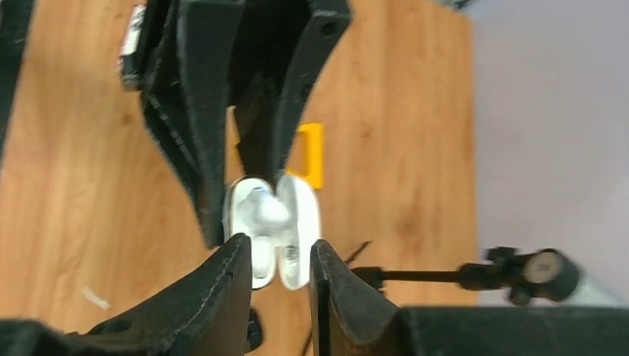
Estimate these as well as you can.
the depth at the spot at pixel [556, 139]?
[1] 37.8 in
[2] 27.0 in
2

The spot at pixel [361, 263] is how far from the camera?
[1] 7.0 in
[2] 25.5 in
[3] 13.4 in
2

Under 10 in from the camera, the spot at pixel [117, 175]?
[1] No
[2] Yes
1

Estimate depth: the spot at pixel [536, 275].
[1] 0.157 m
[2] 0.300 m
2

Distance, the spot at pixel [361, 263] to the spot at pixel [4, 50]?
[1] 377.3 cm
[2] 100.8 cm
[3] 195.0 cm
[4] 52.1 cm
4

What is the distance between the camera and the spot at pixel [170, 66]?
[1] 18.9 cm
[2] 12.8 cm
1

